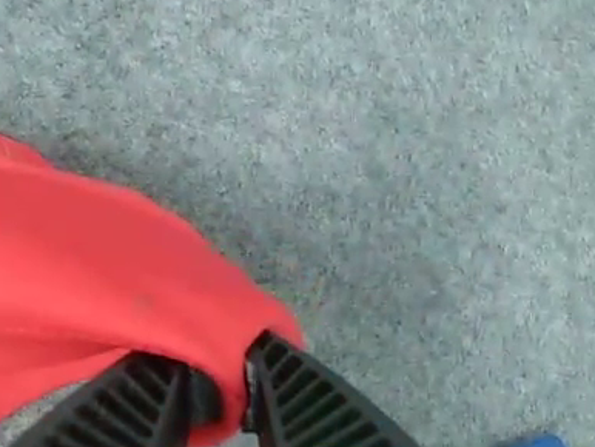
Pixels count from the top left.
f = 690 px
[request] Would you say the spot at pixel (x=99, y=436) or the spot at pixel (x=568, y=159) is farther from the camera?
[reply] the spot at pixel (x=568, y=159)
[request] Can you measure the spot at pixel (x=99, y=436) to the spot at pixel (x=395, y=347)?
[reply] 0.238 m
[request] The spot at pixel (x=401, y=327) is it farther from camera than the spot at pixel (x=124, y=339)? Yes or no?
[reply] yes
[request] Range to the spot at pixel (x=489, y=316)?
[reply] 0.345 m
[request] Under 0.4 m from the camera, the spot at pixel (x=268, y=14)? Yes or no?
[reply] yes
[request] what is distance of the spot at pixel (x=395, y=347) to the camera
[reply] 0.321 m
